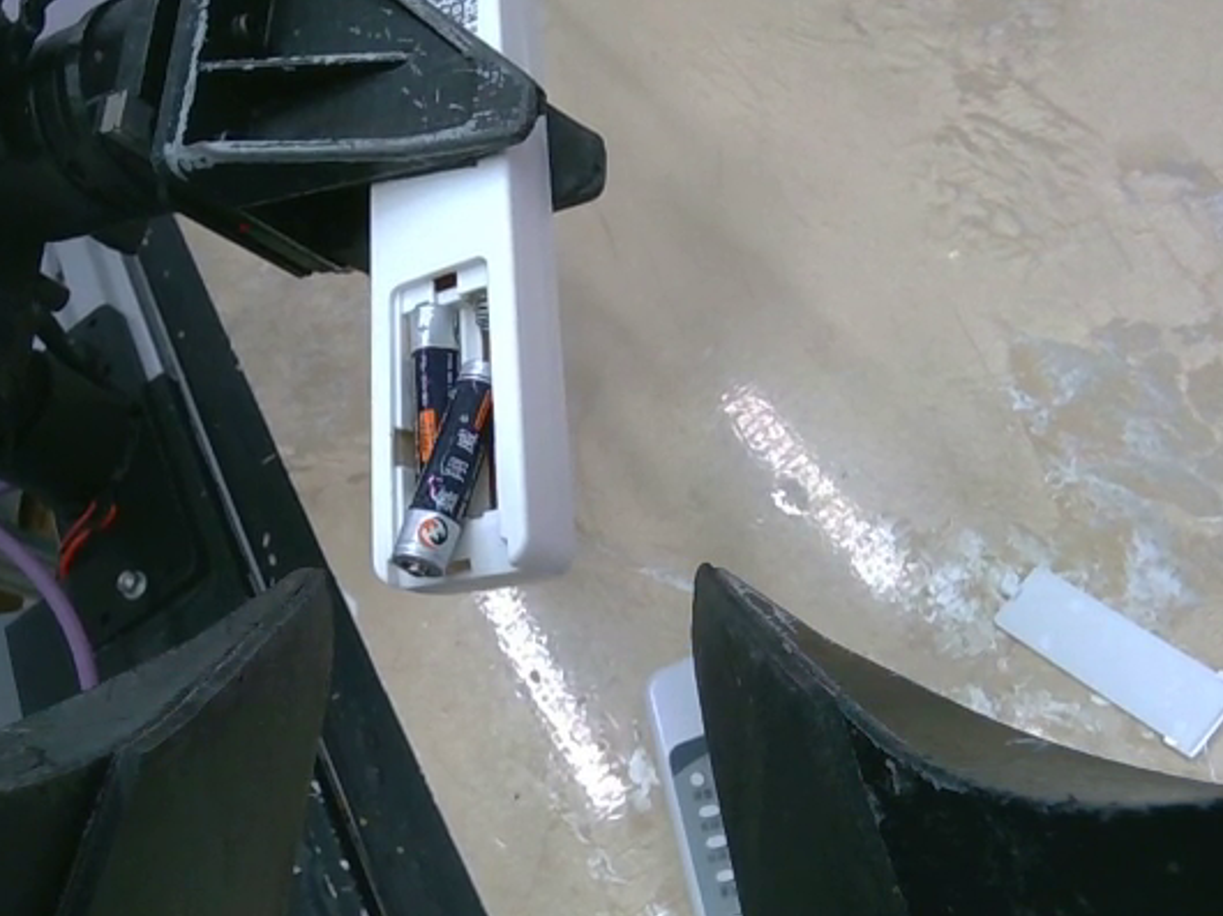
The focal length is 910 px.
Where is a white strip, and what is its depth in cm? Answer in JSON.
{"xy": [1136, 670], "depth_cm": 26.5}
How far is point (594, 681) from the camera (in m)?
0.329
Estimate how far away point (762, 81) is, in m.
0.404
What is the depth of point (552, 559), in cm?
16.4
